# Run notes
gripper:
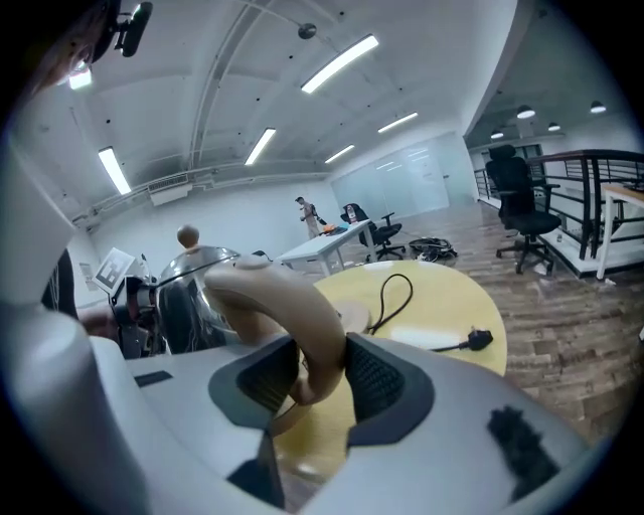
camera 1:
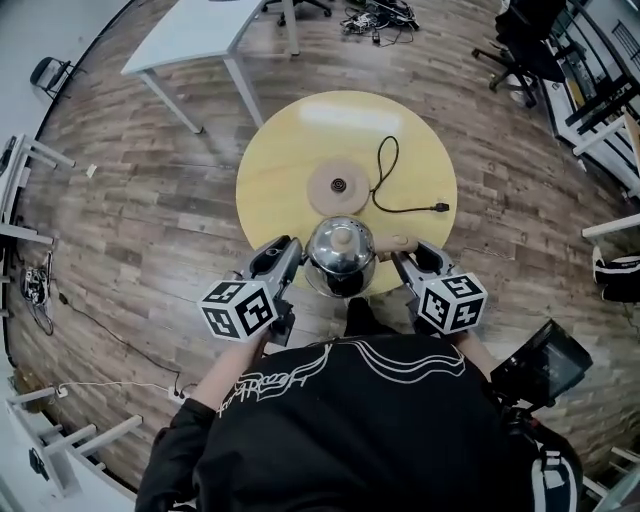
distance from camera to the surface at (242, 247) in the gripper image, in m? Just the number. 3.96
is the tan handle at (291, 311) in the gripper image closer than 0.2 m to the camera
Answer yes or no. Yes.
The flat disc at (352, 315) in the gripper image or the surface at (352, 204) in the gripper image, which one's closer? flat disc at (352, 315) in the gripper image
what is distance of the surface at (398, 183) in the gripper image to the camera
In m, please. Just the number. 4.90
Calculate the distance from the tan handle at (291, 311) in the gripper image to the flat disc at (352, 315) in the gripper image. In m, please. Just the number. 0.28
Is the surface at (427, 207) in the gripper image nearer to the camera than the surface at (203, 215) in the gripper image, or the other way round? surface at (203, 215) in the gripper image
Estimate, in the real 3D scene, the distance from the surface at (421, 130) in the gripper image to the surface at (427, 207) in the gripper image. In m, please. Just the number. 2.73
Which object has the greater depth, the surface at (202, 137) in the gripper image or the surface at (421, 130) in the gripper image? surface at (421, 130) in the gripper image
